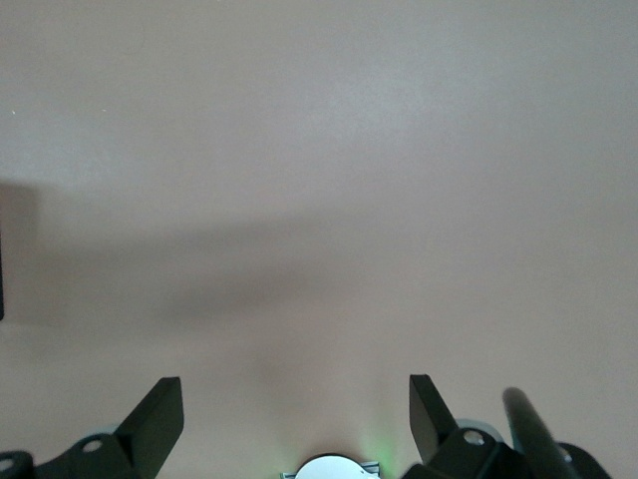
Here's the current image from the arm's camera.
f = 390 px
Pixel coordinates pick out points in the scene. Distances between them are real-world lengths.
range the point at (496, 145) to the point at (127, 16) = 58.9 centimeters
point-to-point distance the point at (546, 63)–the point at (564, 95) = 5.5 centimeters
Distance (the point at (536, 373), the point at (398, 249)) = 34.1 centimeters
distance from camera to the point at (127, 16) = 56.3 centimeters
lens-to-point at (546, 63) distance = 56.8 centimeters
distance camera to the point at (54, 440) = 72.5 centimeters
